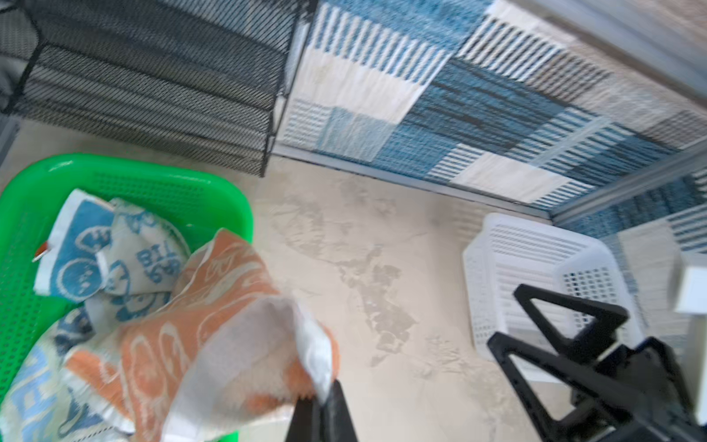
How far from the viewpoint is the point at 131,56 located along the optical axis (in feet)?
1.311

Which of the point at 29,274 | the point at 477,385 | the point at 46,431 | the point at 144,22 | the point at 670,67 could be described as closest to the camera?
the point at 46,431

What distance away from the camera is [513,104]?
21.83 inches

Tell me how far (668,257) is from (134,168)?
3.163 feet

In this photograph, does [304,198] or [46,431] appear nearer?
[46,431]

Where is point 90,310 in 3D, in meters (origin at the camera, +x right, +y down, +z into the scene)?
(-0.325, 0.104, 0.333)

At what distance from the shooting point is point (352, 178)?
2.026 ft

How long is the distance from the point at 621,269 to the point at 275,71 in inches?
32.57

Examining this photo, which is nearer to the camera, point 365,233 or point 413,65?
point 413,65

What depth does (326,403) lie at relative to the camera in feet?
0.259

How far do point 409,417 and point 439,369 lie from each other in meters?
0.098

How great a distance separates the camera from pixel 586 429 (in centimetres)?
19.8

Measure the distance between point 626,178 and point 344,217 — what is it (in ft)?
2.133

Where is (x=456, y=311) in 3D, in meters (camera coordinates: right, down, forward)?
(0.197, 0.166, 0.601)

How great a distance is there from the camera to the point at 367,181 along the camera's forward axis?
0.631 meters

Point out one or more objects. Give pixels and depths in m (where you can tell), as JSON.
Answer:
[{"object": "orange towel", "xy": [208, 339]}, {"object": "blue towel", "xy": [79, 252], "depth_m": 0.334}, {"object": "whitish lettered towel", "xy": [149, 259], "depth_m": 0.366}]

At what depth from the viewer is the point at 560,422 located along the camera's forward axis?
0.211 metres

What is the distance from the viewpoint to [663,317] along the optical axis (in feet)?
2.143
